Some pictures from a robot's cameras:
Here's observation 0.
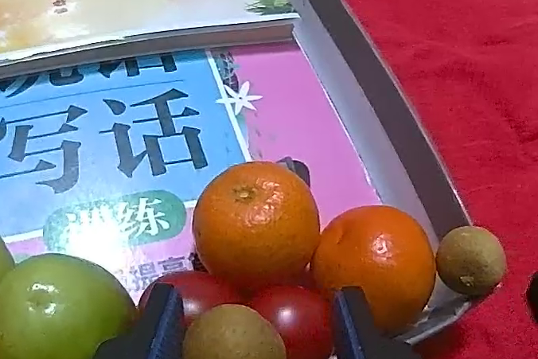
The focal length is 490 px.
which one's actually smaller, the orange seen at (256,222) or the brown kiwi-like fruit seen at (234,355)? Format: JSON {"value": "brown kiwi-like fruit"}
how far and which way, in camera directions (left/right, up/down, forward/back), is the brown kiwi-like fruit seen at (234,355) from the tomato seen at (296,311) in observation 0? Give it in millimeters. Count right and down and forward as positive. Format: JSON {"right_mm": -16, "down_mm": 4, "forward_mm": -24}
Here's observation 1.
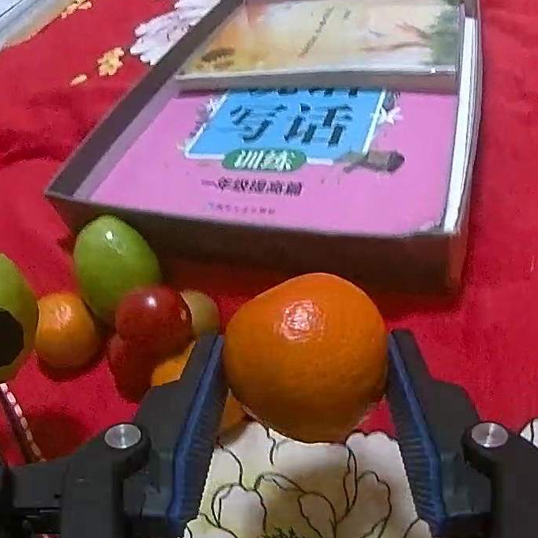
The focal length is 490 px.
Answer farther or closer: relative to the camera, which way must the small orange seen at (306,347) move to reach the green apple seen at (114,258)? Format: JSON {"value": "farther"}
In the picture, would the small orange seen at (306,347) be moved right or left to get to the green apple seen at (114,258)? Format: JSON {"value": "left"}
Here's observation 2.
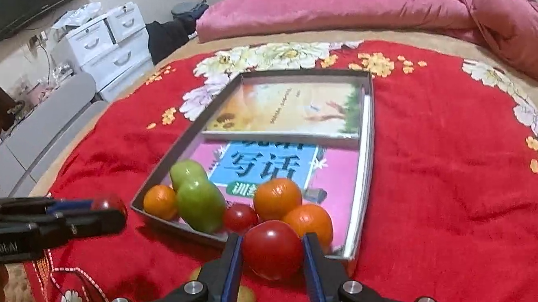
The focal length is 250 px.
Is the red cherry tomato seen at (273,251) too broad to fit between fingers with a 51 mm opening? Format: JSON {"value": false}
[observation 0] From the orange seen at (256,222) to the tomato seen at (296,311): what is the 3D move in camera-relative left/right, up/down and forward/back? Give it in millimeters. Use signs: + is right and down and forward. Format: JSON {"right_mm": 11, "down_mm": 25, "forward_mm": -9}
